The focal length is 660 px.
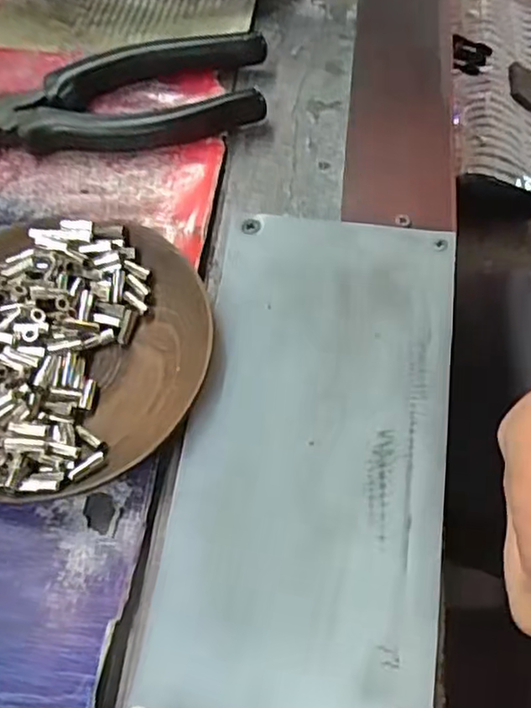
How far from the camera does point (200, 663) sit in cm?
20.6

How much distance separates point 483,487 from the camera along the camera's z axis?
0.43 m

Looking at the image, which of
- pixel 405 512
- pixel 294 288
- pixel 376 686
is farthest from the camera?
pixel 294 288

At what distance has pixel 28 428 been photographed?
0.23m

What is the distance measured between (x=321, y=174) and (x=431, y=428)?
5.25 inches

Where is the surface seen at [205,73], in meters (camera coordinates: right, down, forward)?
(-0.029, -0.137, 0.336)

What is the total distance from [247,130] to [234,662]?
231 millimetres

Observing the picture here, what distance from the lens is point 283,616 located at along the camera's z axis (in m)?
0.21

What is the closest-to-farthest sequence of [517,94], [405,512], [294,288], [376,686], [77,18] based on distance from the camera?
[376,686] < [405,512] < [294,288] < [77,18] < [517,94]

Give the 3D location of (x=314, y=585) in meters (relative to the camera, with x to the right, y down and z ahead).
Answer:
(0.016, 0.077, 0.215)

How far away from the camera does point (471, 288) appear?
16.66 inches

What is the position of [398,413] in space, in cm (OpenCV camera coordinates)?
(4.9, 2.2, 24.2)

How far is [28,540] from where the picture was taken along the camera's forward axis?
9.26 inches

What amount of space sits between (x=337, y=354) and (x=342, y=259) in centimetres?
4.4

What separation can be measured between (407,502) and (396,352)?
5.9 cm

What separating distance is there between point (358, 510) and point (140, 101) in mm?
227

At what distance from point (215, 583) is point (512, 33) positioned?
3.913ft

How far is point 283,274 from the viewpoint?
0.27 m

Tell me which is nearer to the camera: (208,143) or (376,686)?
(376,686)

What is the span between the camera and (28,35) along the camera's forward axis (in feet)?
1.18

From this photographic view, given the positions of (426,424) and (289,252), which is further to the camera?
(289,252)

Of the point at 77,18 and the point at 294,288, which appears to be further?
the point at 77,18

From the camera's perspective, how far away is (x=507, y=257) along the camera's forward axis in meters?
1.04
